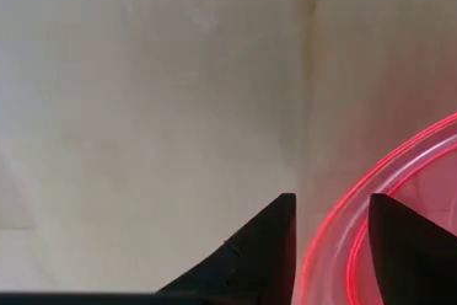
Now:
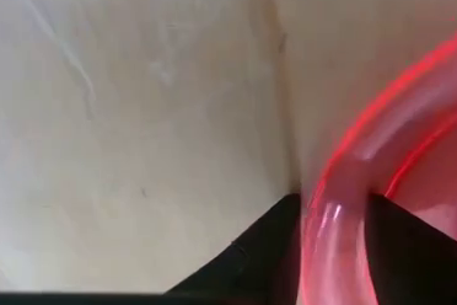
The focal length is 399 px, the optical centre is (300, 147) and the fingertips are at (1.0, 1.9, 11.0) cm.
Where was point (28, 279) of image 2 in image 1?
[54, 226]
